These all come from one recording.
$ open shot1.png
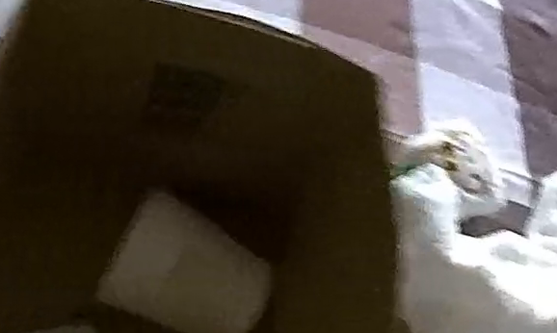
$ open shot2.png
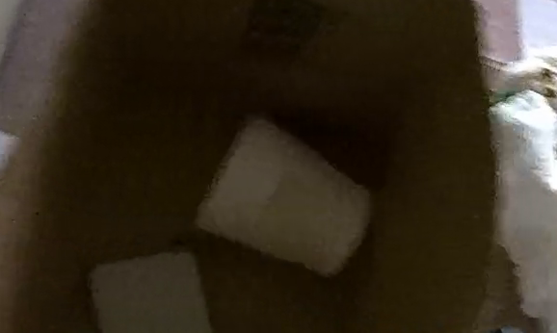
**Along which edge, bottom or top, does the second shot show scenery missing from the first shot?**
bottom

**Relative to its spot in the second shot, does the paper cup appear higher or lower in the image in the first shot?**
lower

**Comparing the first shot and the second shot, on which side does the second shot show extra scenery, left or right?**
left

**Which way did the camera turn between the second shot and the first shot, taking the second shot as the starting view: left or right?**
right

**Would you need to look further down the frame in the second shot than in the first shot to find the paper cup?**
no

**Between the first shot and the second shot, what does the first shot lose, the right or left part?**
left

